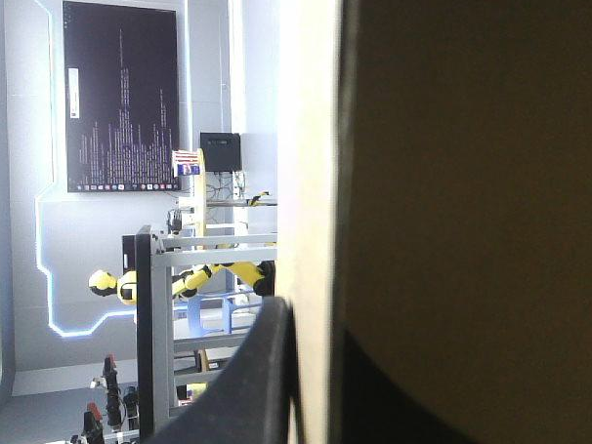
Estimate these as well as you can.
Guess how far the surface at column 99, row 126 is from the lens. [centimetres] I'd estimate 402.0 centimetres.
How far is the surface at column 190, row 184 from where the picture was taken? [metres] That's 4.290 metres.
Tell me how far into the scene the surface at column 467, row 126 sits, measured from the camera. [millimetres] 77 millimetres, roughly.
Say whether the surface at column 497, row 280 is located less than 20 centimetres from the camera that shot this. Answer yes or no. Yes.
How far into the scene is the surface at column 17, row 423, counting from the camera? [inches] The camera is 150.6 inches from the surface at column 17, row 423.
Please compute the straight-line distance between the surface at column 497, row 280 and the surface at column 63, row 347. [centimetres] Around 471.4 centimetres.
